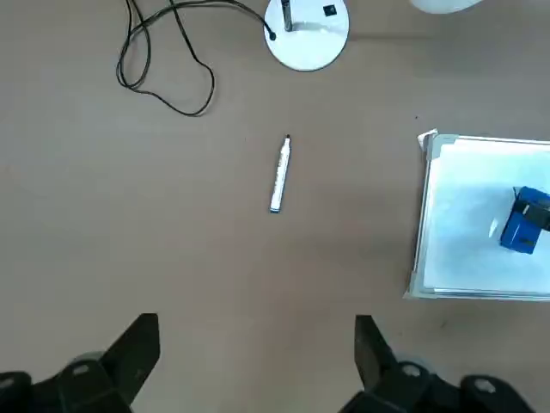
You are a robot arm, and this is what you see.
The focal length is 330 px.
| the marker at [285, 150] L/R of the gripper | Right |
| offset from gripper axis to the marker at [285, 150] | 2 cm right; 10 cm up |
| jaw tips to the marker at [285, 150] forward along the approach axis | 43 cm |
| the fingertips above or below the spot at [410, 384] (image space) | Above |
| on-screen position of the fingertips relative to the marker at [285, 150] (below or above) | Below |
